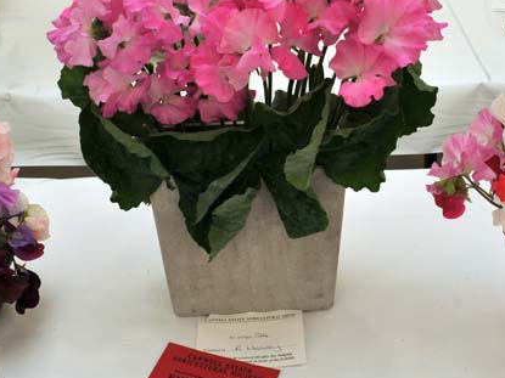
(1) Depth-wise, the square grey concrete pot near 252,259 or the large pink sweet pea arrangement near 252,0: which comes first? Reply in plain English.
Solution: Of the large pink sweet pea arrangement near 252,0 and the square grey concrete pot near 252,259, the one nearer the lens is the large pink sweet pea arrangement.
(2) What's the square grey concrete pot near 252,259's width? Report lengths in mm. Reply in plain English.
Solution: The breadth of the square grey concrete pot near 252,259 is about 174 mm.
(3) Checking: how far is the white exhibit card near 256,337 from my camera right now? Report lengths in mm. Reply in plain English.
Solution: The distance between the lens and the white exhibit card near 256,337 is 1064 mm.
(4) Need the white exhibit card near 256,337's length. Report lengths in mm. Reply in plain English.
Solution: Measured end to end, the white exhibit card near 256,337 is approximately 108 mm.
